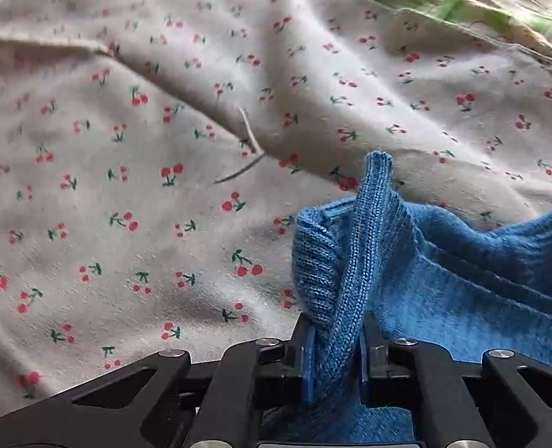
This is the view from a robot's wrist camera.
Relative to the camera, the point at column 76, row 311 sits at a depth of 223 millimeters.
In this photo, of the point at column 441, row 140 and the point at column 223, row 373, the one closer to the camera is the point at column 223, row 373.
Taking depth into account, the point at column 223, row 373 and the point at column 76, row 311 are 174 millimeters apart.
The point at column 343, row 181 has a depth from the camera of 258 millimeters.
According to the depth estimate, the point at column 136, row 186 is 268 millimeters from the camera.
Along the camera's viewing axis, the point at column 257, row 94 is 300 millimeters out.
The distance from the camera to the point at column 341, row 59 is 316 millimeters.
